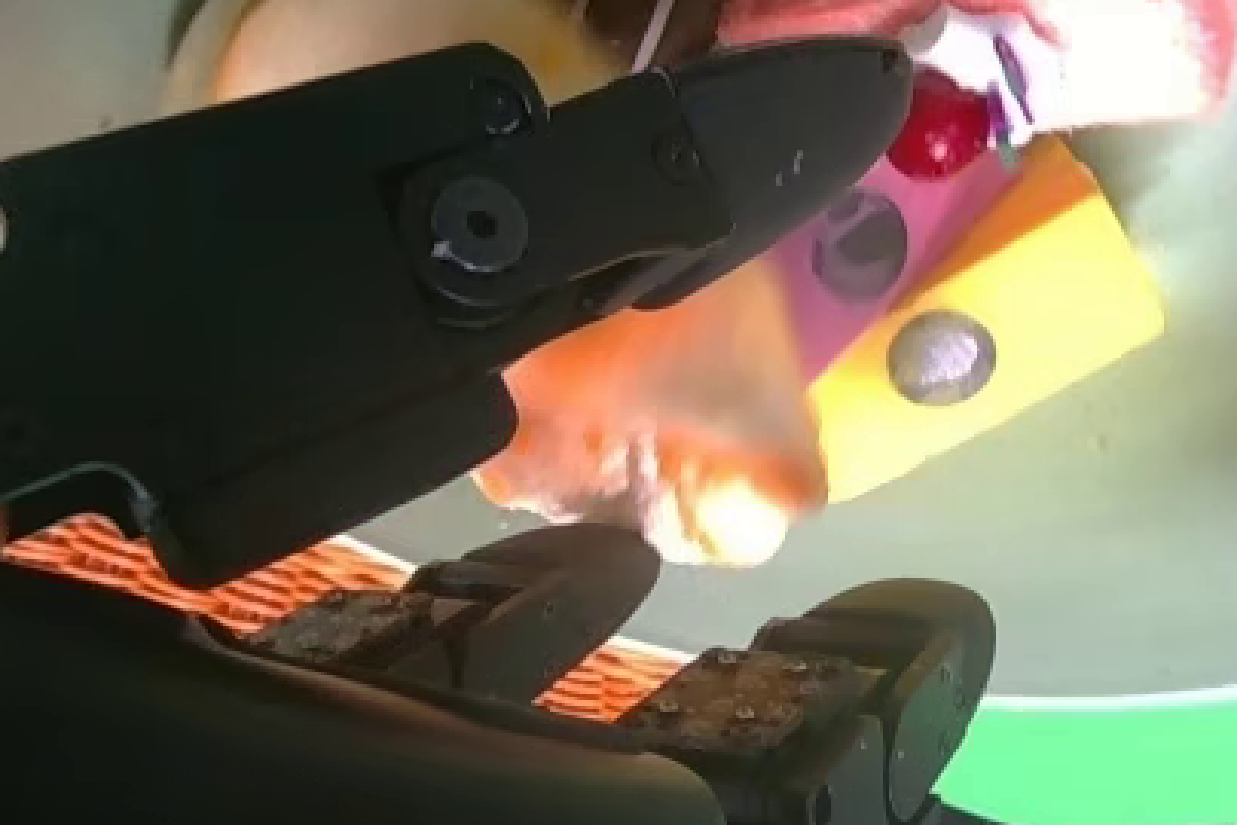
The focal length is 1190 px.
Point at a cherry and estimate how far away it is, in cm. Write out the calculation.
Pixel: (951, 129)
Edges: (927, 180), (960, 88)
Size in the image = sqrt((960 - 927)^2 + (180 - 88)^2) = 98 px
Actual size: about 1.3 cm
Distance = focal length * actual size / size in the image = 1190 * 1.3 / 98 = 15.8 cm
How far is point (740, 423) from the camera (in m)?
0.13
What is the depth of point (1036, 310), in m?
0.18
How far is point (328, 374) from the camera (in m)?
0.08
